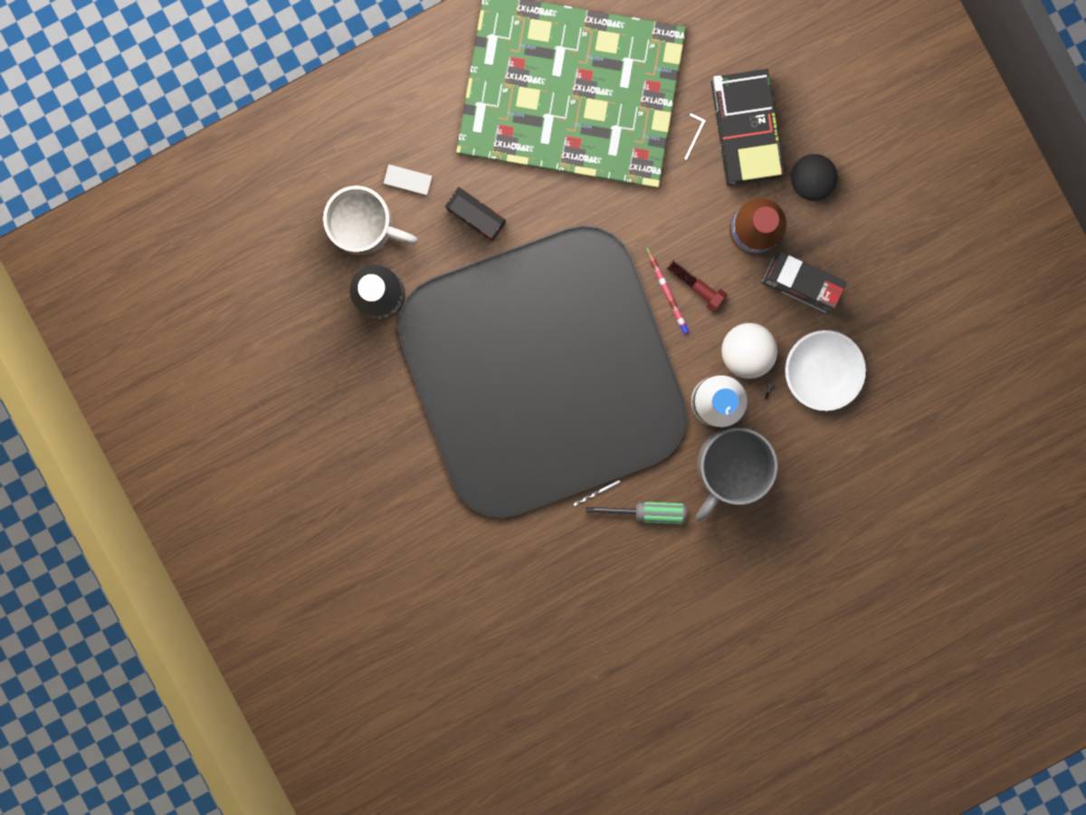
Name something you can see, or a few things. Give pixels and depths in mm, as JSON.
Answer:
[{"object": "tray", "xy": [542, 370], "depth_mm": 4316}, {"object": "bottle", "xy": [757, 226], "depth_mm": 4088}]

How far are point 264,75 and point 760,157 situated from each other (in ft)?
3.108

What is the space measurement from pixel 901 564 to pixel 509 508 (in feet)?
1.578

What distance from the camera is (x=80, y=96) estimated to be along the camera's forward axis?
4.921m

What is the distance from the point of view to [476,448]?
431.6 cm

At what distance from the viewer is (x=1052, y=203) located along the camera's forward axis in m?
4.319

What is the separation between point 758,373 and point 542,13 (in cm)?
50.7

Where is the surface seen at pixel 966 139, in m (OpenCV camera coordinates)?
(0.513, -0.324, 4.319)

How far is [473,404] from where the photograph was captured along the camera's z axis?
4.316m

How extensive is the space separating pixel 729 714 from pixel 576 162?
692mm

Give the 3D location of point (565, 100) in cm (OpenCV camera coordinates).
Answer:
(2.7, -37.0, 429.5)

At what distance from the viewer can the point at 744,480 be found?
14.157 ft

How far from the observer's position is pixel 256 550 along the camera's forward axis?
14.170 feet

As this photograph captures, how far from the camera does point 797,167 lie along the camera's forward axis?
168.29 inches

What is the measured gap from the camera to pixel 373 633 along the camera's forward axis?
4.319 m
